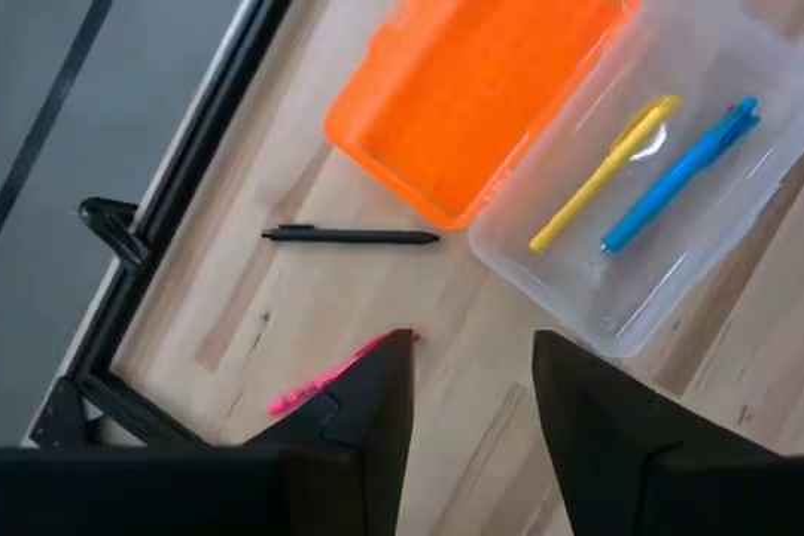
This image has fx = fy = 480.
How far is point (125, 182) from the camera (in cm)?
147.3
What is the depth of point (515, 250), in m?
0.35
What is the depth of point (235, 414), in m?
0.38
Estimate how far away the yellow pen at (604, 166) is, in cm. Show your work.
Actual span ~ 14.0 cm
Edge pixels: (529, 246), (671, 95)
Span in the image = sqrt((671 - 529)**2 + (246 - 95)**2) = 207 px
Distance from the camera = focal length * actual span / span in the image = 480 * 14.0 / 207 = 32.5 cm
